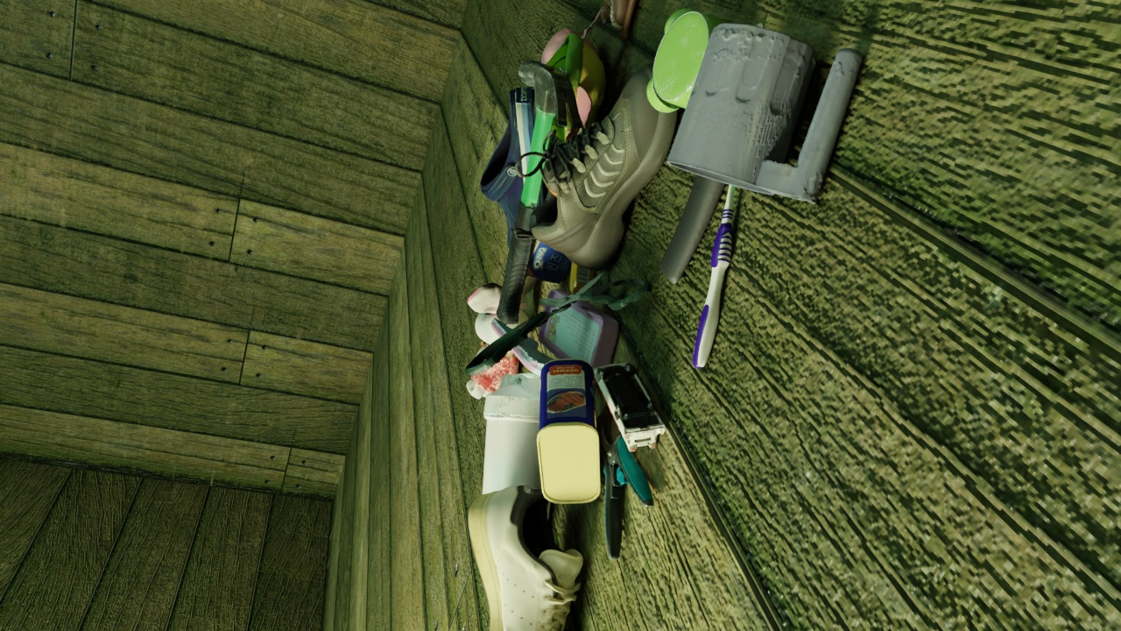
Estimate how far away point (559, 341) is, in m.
0.877
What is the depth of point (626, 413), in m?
0.719
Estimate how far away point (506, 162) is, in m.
1.081
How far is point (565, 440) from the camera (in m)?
0.760
